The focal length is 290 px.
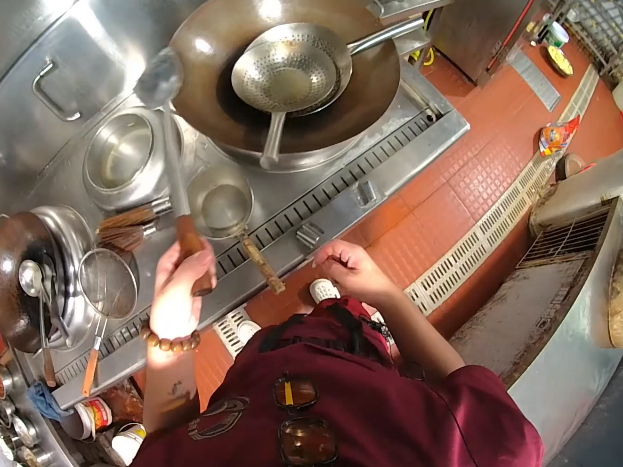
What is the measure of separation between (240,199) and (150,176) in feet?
0.881

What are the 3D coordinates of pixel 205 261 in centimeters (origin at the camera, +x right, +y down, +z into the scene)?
(-11.4, 3.2, 30.0)

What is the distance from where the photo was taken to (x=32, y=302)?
651 mm

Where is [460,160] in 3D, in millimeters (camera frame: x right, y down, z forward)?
(945, -441, 1598)

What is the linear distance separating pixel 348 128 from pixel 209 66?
16.67 inches

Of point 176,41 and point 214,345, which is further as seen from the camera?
point 214,345

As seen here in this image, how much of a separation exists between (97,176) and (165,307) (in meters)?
0.757

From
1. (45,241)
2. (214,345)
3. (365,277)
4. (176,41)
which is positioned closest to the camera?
(365,277)

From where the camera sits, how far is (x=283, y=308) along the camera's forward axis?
1.442m

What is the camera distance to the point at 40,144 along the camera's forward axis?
70.6 cm

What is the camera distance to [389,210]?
1.488 metres

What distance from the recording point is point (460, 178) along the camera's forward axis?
5.128ft

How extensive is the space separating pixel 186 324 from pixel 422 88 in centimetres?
89.7

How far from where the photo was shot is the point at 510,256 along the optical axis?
152.3 cm

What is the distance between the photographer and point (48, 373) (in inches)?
16.98

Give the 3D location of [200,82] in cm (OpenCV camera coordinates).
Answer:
(-27.2, -39.1, 63.1)

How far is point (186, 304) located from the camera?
297 mm

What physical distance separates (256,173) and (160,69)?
39.6 centimetres

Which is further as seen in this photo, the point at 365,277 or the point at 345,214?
the point at 345,214

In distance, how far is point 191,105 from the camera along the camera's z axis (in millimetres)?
578

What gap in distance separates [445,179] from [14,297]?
2.188 meters

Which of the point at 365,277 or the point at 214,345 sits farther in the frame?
the point at 214,345

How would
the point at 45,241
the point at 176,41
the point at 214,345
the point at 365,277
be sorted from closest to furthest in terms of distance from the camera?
the point at 365,277 → the point at 176,41 → the point at 45,241 → the point at 214,345
